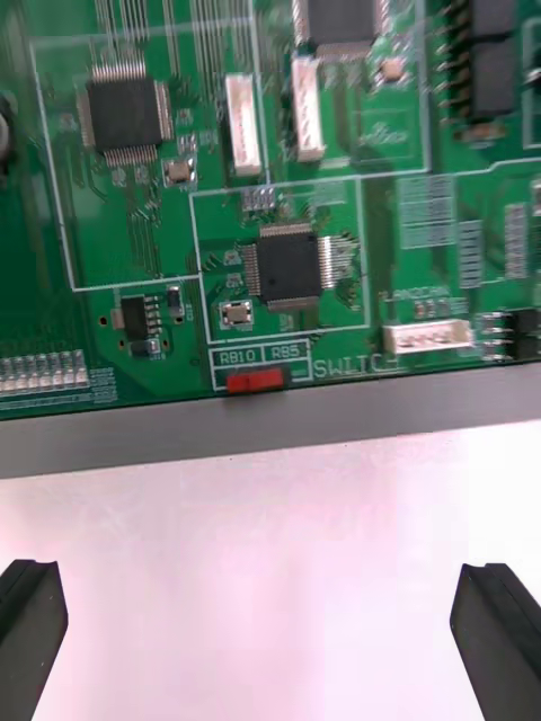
- How much distance separates the camera from the spot at pixel (109, 605), in metres? Digits only.
= 0.241
- How far away from the viewer does the spot at pixel (436, 648) sit, in metres? Digits only.
= 0.245
- 0.026 meters — is the spot at pixel (114, 99) closer than that to the camera? Answer yes or no.
= No
- For this image, is the spot at pixel (417, 362) less than 0.16 meters away from the camera? Answer yes or no.
= Yes
- please estimate depth for the spot at pixel (432, 335)
Use metres. Digits only.
= 0.071
